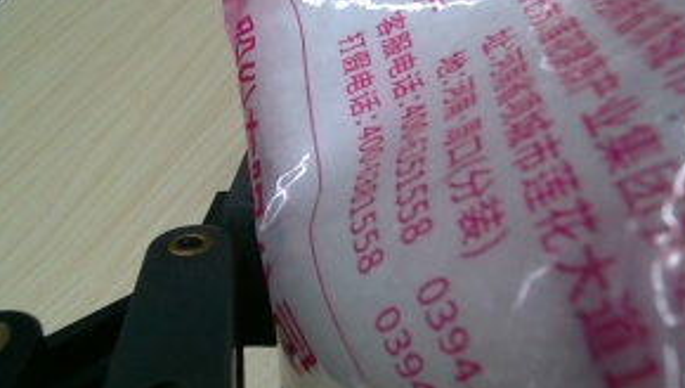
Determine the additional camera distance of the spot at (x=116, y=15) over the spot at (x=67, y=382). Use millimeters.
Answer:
The spot at (x=116, y=15) is farther by 254 mm.
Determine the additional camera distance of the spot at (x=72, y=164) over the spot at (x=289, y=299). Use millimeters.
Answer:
The spot at (x=72, y=164) is farther by 196 mm.
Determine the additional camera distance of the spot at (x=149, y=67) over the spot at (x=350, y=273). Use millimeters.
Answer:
The spot at (x=149, y=67) is farther by 217 mm.
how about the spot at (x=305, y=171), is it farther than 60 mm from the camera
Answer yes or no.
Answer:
Yes.
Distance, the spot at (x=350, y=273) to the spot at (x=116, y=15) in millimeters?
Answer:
Straight line: 319 mm.
